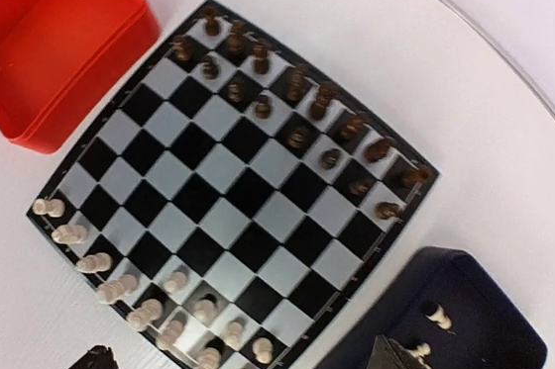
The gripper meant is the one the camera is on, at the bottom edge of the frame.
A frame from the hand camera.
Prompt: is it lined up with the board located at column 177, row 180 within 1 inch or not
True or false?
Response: false

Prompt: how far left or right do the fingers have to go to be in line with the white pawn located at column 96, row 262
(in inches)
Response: 4.7 inches left

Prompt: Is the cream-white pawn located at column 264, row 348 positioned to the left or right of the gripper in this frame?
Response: right

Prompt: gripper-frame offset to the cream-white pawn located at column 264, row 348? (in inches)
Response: 0.7 inches right / 5.8 inches down / 4.7 inches forward

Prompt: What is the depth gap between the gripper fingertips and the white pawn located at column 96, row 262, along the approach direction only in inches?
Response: 5.7 inches

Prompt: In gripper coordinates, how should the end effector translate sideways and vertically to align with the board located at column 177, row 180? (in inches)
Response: 2.1 inches left / 1.1 inches down

